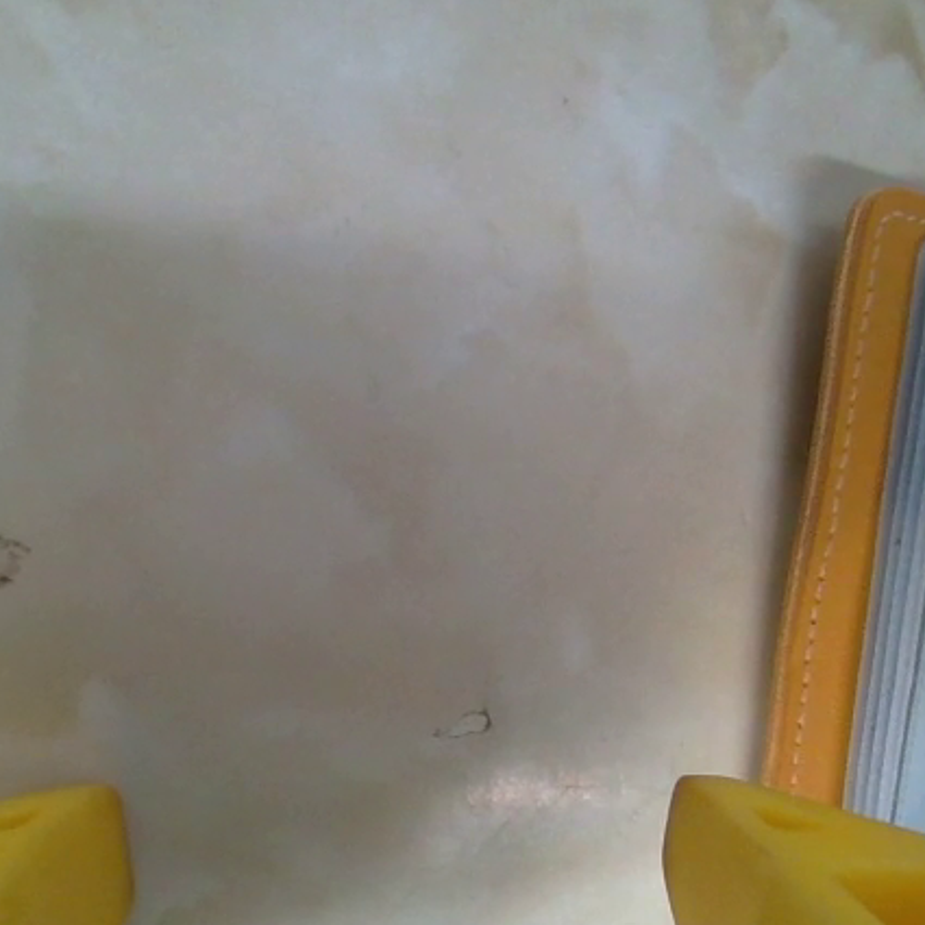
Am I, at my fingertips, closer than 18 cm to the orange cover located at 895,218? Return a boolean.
True

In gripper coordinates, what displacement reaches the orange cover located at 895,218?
Right 6.5 cm, then up 5.7 cm, then forward 4.6 cm

